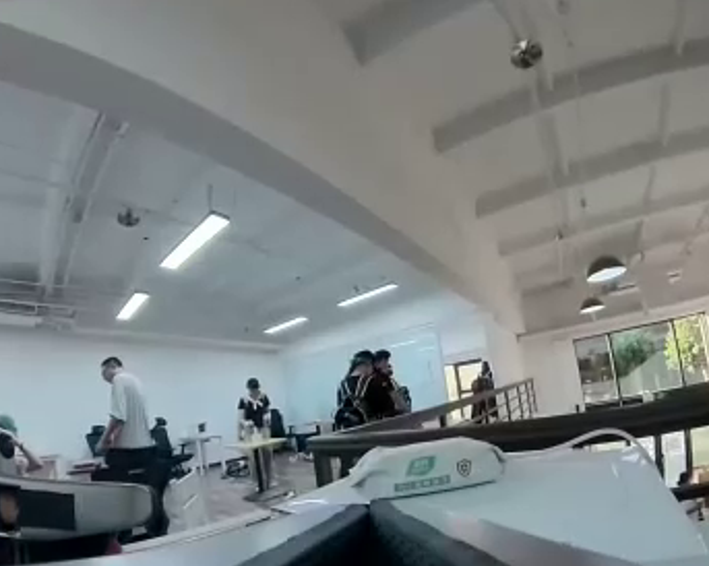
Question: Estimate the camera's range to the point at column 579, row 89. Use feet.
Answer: 8.4

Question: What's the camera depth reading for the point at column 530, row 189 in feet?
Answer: 13.6

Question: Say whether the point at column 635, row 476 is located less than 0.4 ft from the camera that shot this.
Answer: No.

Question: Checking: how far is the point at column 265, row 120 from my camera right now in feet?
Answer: 4.3

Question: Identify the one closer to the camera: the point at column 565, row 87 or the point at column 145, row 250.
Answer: point at column 565, row 87

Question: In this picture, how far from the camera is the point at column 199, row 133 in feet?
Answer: 3.8

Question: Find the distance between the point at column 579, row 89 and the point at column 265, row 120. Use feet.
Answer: 10.3

